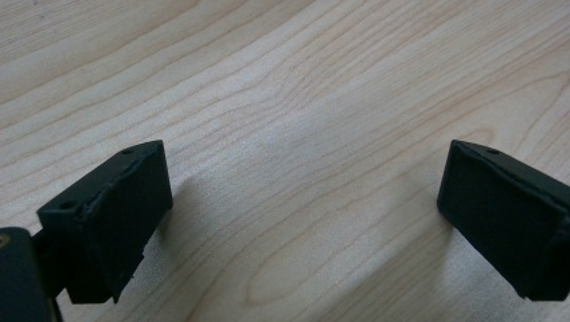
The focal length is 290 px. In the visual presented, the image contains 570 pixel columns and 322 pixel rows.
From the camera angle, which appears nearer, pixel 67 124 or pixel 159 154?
pixel 159 154

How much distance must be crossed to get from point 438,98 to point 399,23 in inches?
1.64

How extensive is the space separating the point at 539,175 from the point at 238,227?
82 mm

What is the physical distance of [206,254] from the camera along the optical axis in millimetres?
93

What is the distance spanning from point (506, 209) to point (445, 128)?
51 mm

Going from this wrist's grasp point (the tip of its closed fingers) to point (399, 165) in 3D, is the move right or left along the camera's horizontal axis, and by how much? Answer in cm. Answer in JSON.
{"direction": "right", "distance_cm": 3.1}

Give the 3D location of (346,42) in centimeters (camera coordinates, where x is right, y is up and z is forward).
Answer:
(2.7, 5.2, 12.7)

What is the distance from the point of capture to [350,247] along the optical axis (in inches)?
3.71

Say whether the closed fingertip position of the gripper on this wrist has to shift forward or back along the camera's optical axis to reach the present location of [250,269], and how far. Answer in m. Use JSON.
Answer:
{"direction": "back", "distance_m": 0.020}

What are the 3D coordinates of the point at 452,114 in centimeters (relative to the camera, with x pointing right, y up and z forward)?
(6.5, 1.8, 11.3)

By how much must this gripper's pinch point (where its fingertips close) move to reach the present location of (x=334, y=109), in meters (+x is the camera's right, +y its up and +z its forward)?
(0.009, 0.022, 0.002)

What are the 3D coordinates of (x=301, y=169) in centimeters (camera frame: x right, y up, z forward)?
(0.6, -0.3, 10.4)

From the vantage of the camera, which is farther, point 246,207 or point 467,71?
point 467,71

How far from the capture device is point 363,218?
0.321 ft

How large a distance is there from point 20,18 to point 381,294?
0.18 meters

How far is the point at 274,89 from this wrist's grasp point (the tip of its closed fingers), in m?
0.03

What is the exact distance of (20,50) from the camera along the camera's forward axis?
12.3 centimetres

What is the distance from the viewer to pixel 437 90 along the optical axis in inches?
4.64

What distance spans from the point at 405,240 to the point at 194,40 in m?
0.12

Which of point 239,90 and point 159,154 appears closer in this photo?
point 159,154

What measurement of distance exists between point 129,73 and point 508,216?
13.6 centimetres

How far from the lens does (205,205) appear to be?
99 mm

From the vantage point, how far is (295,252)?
9.4 centimetres

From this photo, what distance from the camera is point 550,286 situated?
2.38 inches

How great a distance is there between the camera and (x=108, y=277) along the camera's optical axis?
0.06m
